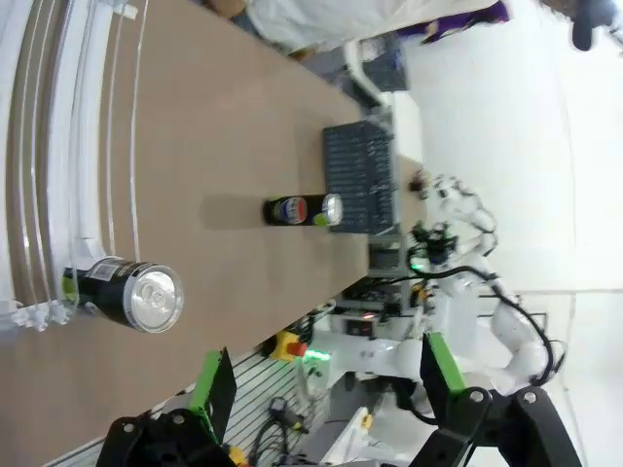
closer one (pixel 469,163, pixel 115,195) - Pixel 115,195
depth at pixel 89,315 - 33.5 centimetres
more distant: pixel 461,149 or pixel 197,158 - Pixel 461,149
